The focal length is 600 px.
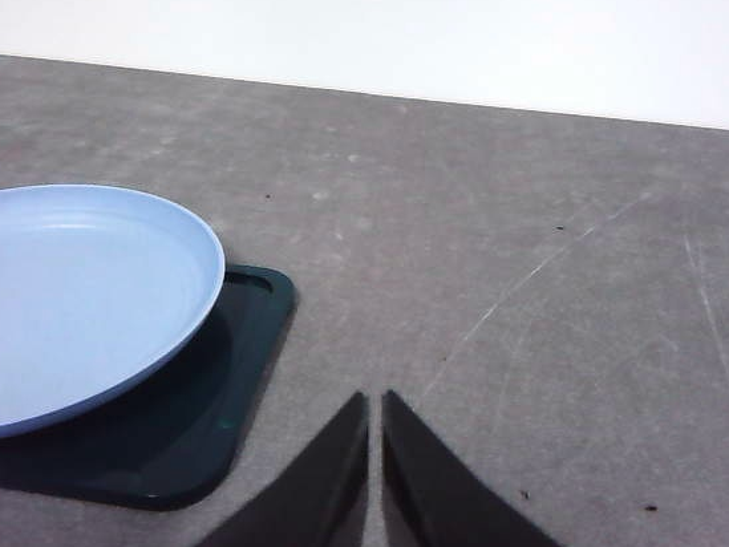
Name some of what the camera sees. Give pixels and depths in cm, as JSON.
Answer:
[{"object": "plate", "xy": [84, 308], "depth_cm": 32.1}]

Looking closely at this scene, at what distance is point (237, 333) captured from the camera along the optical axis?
0.32m

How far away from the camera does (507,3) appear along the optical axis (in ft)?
2.07

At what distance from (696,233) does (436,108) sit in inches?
12.48

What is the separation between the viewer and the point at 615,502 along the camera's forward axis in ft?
0.82

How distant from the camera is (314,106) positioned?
2.125 ft

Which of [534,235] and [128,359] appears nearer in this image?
[128,359]

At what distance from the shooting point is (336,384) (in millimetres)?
298

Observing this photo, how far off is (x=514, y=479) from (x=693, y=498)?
76 mm

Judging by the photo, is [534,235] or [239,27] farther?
[239,27]

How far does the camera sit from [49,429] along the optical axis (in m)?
0.26

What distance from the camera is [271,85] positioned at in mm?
696

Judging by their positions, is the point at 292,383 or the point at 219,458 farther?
the point at 292,383

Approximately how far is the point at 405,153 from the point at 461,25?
0.638 ft

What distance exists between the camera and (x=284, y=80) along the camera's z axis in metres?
0.70

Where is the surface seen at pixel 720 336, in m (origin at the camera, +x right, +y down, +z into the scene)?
(0.209, 0.037, 0.353)

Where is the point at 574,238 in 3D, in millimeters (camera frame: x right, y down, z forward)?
(155, -26, 441)
